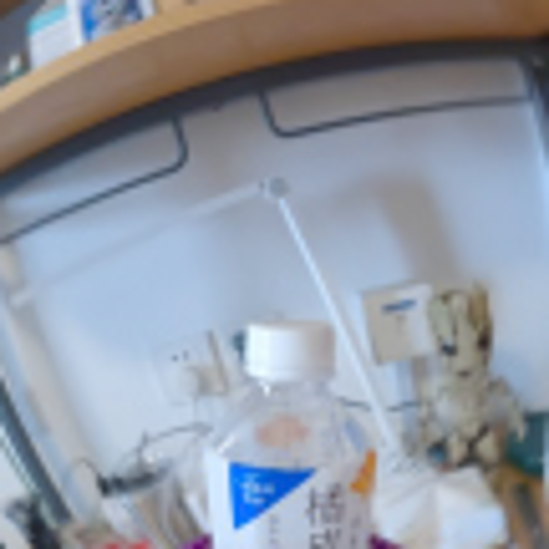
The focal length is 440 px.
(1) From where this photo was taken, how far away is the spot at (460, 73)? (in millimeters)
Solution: 507 millimeters
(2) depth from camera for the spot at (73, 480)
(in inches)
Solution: 23.0 inches
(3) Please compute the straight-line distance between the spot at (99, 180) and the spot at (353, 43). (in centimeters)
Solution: 34.6 centimeters
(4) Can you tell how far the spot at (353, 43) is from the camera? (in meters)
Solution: 0.376 meters
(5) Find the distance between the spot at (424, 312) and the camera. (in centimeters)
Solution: 49.2 centimeters
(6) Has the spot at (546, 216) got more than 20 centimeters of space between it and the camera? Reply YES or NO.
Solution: YES
